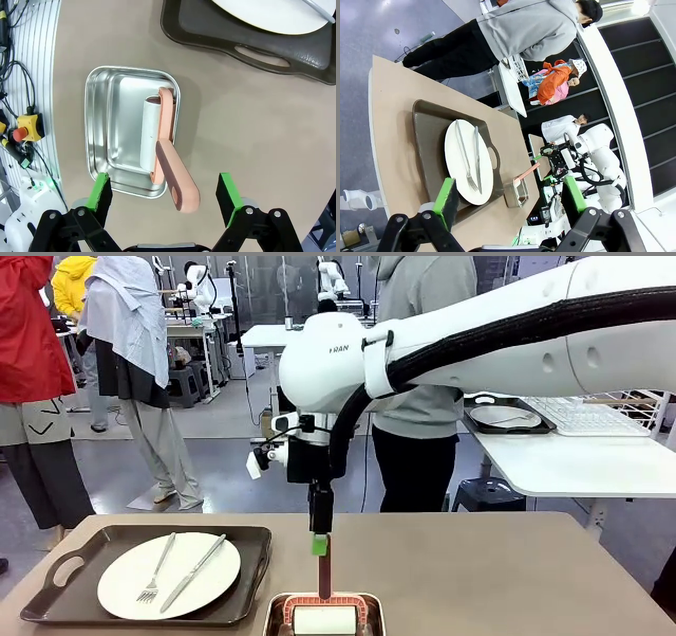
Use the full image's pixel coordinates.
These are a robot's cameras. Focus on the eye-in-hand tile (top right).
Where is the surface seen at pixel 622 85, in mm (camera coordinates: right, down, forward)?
(2855, -1086, 4053)

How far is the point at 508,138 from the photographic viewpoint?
103.6cm

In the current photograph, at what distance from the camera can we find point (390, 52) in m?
1.36

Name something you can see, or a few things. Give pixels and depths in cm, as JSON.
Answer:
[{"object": "tray", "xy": [429, 141], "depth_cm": 42.2}]

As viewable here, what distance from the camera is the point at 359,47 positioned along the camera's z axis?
3.375ft

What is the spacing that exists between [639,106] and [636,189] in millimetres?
2022

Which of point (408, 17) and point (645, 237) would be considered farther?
point (645, 237)

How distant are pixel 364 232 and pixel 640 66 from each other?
5752 mm

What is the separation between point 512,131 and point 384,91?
890mm

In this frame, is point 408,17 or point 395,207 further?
point 408,17

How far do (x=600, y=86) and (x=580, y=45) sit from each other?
1279 millimetres

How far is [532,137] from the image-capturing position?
2.37 m

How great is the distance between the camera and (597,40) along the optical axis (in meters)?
4.31

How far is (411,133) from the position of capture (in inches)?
14.86

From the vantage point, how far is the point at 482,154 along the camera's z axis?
0.63 m

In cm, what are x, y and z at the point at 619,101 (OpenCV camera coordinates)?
(272.4, -66.9, 406.1)

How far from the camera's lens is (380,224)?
35.33 inches

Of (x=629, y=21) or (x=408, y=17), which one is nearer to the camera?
(x=408, y=17)
